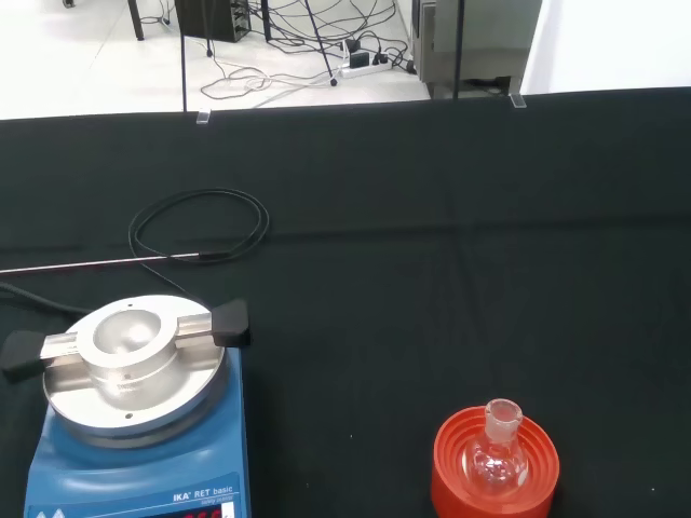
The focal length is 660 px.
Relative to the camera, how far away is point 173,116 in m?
1.04

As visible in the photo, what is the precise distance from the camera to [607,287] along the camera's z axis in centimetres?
72.0

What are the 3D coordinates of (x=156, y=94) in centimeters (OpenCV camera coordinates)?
(-76.7, -66.1, 264.4)

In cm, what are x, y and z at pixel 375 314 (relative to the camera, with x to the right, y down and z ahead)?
(2.8, 5.8, 69.6)

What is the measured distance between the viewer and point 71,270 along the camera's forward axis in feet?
2.49

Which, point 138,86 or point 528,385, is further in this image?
point 138,86

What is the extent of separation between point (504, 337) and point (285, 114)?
1.785ft

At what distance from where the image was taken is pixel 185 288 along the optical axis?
733 millimetres

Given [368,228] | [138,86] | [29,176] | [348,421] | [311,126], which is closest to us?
[348,421]

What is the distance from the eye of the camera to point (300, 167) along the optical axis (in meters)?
0.92

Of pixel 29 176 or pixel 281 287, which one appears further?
pixel 29 176

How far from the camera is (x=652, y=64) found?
1.35m

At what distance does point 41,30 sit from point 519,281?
314.1 centimetres

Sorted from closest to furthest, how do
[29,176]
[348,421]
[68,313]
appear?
[348,421] → [68,313] → [29,176]

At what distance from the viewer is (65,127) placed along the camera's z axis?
1015mm

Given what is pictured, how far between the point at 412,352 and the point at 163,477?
0.27m

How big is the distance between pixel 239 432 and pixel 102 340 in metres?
0.13

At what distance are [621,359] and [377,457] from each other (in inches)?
10.28

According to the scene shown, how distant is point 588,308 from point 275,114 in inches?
22.56

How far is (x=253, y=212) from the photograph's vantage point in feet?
2.76

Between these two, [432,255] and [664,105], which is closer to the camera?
[432,255]

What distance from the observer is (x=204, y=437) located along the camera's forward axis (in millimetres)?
517

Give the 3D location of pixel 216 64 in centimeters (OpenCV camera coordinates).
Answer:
(-56.8, -84.4, 285.2)
